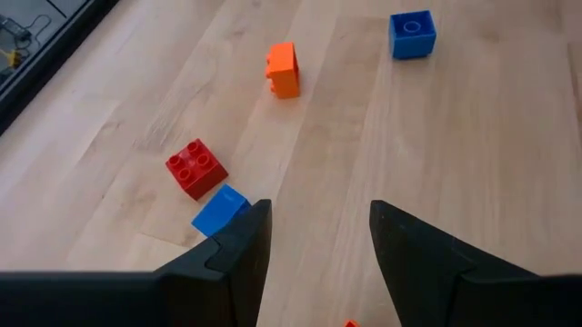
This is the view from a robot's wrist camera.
Counting pixel columns from the left edge, does the small blue block at x=413, y=31 sit in a higher-numbered column than the red block at x=196, y=169?
Answer:
yes
If the small orange block at x=282, y=72 should be pushed away from the small blue block at x=413, y=31, do the fingers go on its right or left side in the camera image?
Answer:
right
If a printer prints this photo starting from its bottom edge, which of the small blue block at x=413, y=31 or the red block at x=196, y=169 gets printed first?
Answer:
the red block
If this photo were flipped upside down, would the red block at x=196, y=169 appear above the small blue block at x=413, y=31?
Answer:
yes
